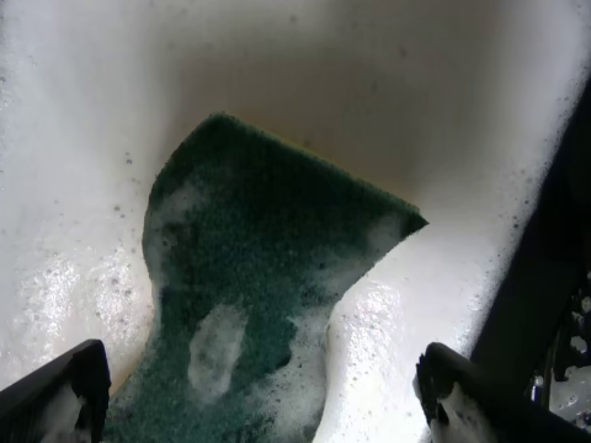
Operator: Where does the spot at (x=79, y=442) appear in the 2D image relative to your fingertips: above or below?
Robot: below
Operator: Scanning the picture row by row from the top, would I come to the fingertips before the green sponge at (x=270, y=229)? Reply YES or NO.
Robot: NO
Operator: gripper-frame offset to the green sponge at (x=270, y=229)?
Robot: right: 2 mm, up: 25 mm, forward: 21 mm
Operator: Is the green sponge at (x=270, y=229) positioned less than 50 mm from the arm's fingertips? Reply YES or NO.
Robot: YES
